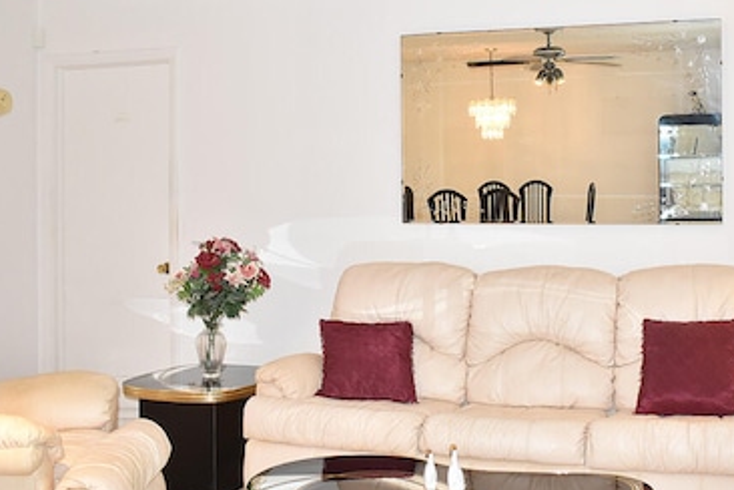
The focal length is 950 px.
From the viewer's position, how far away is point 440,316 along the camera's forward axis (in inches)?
175

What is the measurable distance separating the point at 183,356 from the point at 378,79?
1996 millimetres

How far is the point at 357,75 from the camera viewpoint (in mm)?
5185

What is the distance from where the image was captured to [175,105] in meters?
5.65

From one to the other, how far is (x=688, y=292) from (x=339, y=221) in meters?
2.01

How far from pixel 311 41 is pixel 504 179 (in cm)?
135

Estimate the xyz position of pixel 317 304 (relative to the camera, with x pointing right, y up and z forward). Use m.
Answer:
(-0.26, -0.32, 5.31)

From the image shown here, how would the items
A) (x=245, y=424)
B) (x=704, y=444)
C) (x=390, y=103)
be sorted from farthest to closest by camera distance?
1. (x=390, y=103)
2. (x=245, y=424)
3. (x=704, y=444)

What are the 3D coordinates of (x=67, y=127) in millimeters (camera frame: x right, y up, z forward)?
(-1810, 718, 5987)

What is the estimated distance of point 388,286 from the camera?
458 centimetres

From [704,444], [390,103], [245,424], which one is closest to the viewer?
[704,444]

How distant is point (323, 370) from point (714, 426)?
1.77m

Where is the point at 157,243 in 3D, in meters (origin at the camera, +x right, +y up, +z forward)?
(-1.22, 0.01, 5.75)

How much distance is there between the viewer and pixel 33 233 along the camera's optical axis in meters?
6.01

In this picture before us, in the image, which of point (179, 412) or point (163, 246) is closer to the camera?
point (179, 412)

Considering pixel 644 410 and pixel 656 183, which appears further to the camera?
pixel 656 183

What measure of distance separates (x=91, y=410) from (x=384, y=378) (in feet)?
4.00

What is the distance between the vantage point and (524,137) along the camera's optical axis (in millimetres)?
4796

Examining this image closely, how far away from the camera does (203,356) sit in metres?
4.72

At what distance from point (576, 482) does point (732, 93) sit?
2.32 meters

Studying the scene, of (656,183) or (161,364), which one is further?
(161,364)

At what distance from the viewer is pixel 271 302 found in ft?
17.8

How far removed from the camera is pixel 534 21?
15.6ft
